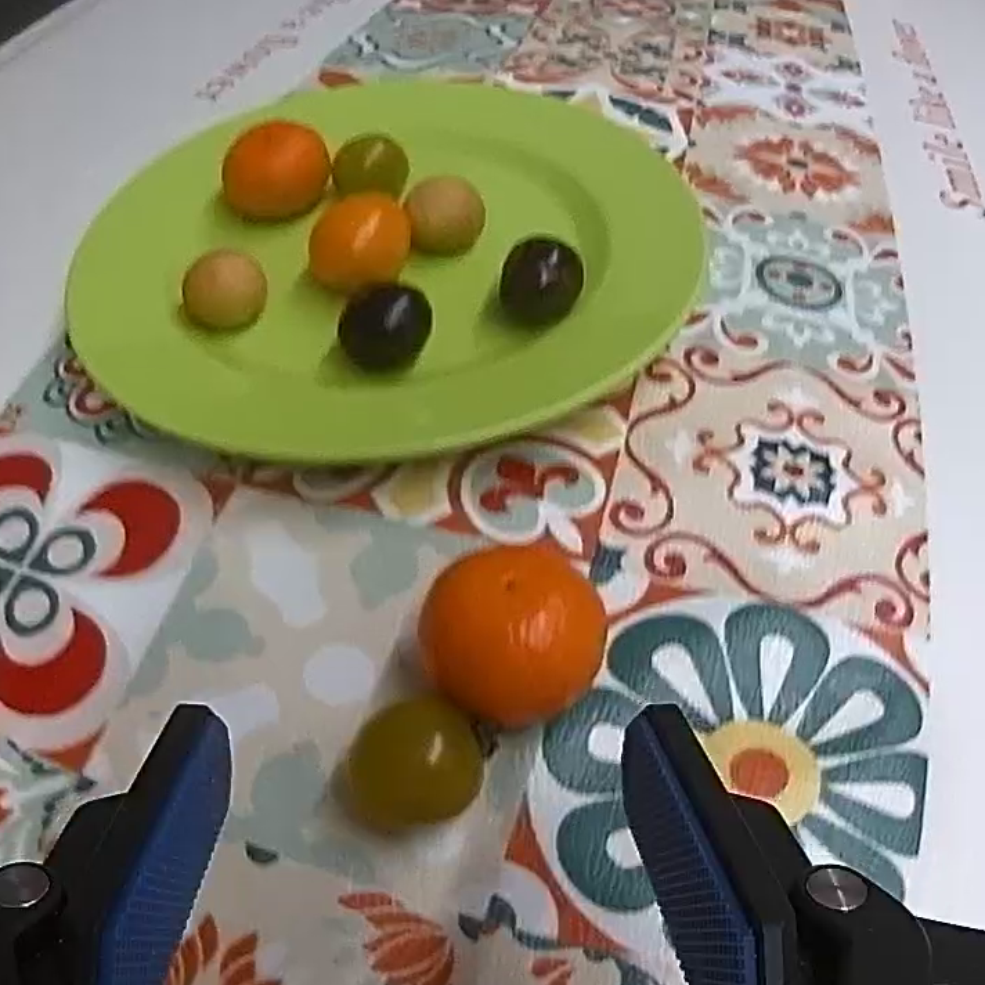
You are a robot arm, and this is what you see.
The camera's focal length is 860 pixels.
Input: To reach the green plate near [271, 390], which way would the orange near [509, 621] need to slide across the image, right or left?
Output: Left
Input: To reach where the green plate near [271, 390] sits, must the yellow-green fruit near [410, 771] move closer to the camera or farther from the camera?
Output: Farther
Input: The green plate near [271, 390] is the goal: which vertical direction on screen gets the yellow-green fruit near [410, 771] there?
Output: Up
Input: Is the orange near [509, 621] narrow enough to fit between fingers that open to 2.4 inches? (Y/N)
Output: Y
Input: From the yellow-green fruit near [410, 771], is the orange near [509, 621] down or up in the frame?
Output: Up
